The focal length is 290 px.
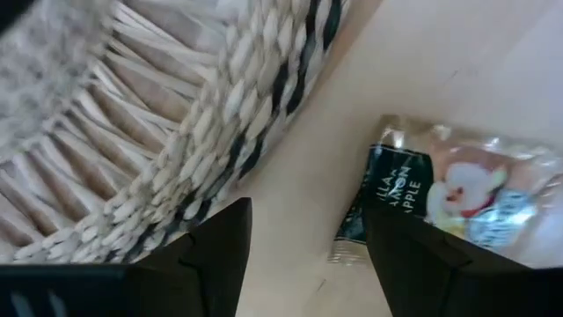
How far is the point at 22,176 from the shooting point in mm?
113

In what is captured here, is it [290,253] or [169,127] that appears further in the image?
[290,253]

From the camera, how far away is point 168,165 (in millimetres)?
110

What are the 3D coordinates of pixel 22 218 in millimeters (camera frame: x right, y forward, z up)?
(-112, 121, -25)

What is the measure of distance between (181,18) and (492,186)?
0.418ft

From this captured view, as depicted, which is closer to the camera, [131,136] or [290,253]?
[131,136]

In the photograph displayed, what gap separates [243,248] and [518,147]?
0.109m

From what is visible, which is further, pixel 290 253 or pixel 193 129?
pixel 290 253

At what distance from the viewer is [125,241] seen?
0.408 feet

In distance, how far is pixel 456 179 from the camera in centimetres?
10.8

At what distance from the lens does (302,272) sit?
0.133m

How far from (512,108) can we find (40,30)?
6.45 inches

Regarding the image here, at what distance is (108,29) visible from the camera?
0.300 ft

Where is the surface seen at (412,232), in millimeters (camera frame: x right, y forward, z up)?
(34, 75, -19)

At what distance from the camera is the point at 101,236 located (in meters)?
0.123

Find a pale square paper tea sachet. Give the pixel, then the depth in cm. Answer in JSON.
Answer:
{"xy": [449, 198], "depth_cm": 11.0}

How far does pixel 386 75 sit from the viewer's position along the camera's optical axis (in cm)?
9.9

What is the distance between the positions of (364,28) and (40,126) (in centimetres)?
12.1
